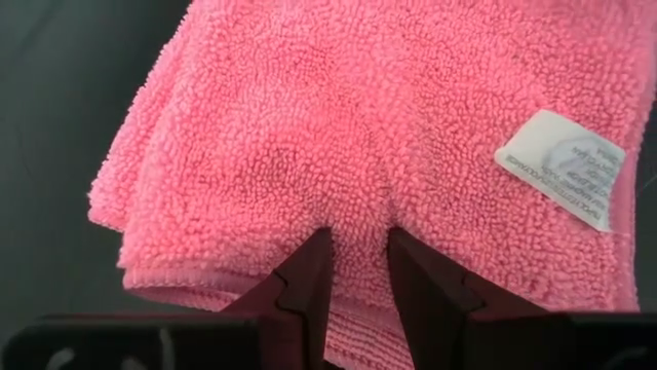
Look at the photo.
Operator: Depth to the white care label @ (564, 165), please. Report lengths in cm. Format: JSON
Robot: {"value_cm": 10.5}
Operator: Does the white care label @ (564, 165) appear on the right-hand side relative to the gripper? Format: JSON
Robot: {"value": true}
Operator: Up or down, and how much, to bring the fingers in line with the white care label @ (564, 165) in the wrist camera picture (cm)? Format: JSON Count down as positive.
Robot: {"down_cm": -2.6}
